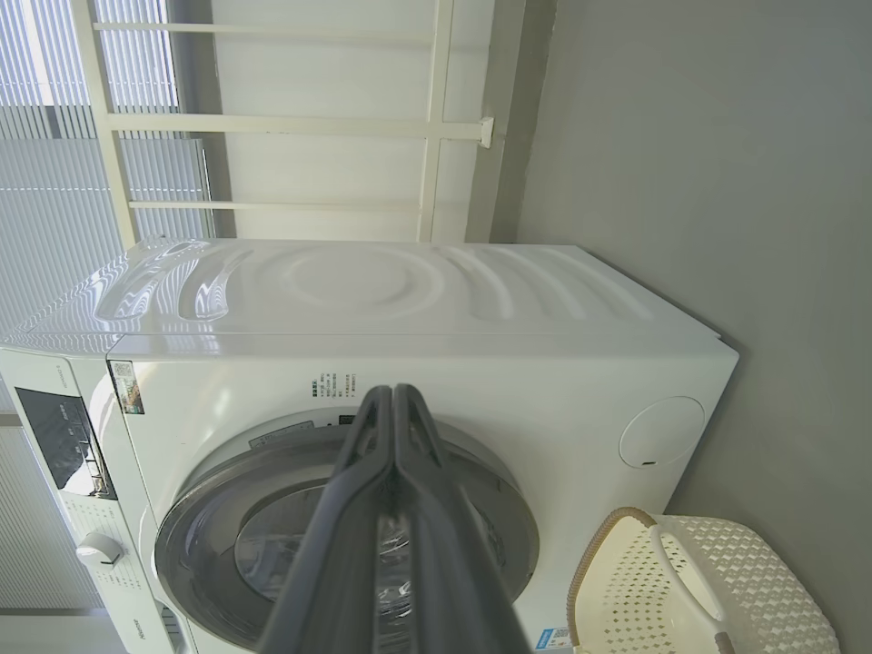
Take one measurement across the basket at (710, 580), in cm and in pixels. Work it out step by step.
True size: about 24.4 cm
Endpoints: (578, 580), (798, 580)
Size in pixels = 798 - 578 = 220 px
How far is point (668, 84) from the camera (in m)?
0.596
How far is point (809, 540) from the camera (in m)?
0.405
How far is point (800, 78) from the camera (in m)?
0.407
